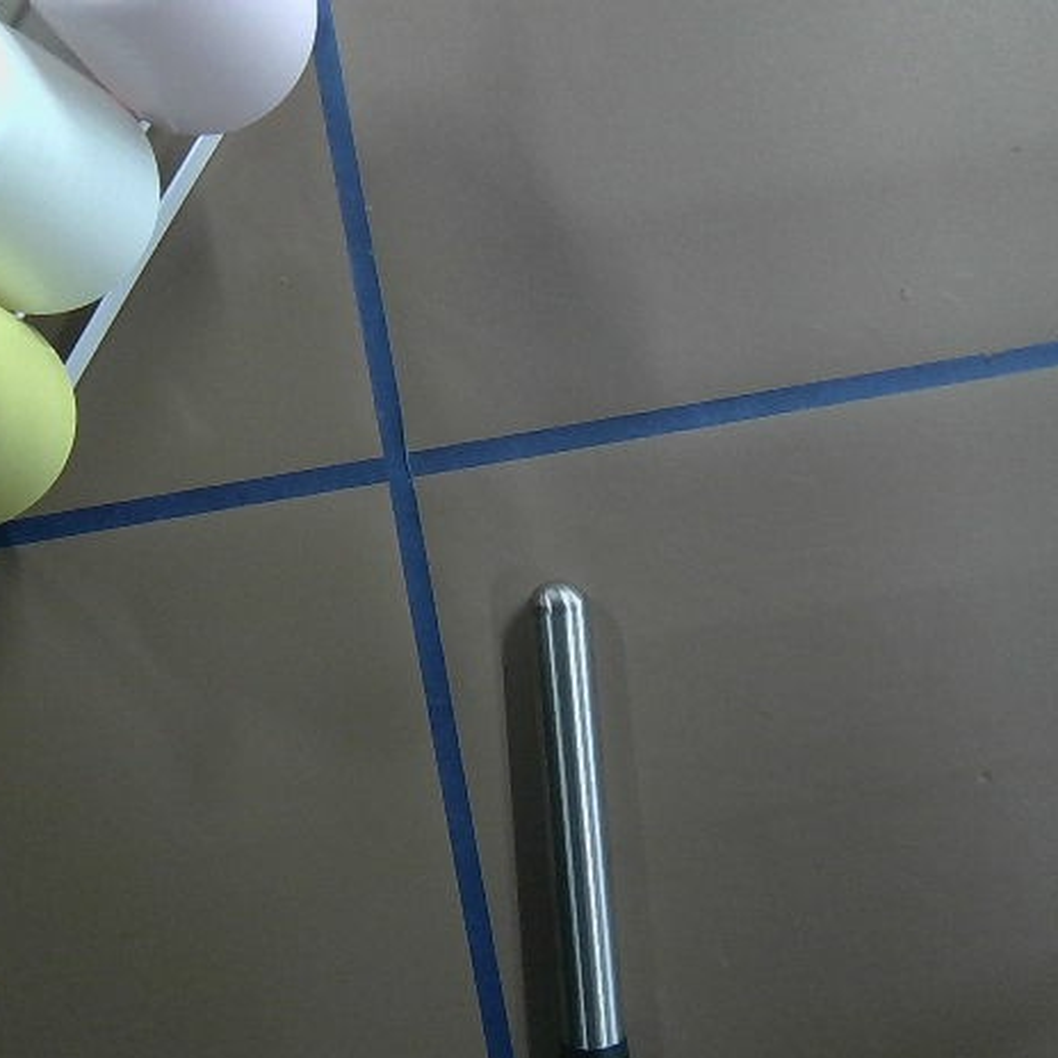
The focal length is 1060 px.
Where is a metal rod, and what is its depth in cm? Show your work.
Position in the image: (571, 719)
Edges: (555, 584), (595, 1047)
Span in the image = √((595 − 555)² + (1047 − 584)²) = 465 px
Actual span ≈ 17.3 cm
Depth = focal length × actual span ÷ span in the image = 1060 × 17.3 ÷ 465 = 39.4 cm
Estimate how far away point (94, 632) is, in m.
0.412
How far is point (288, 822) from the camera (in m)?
0.414
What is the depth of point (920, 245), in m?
0.411
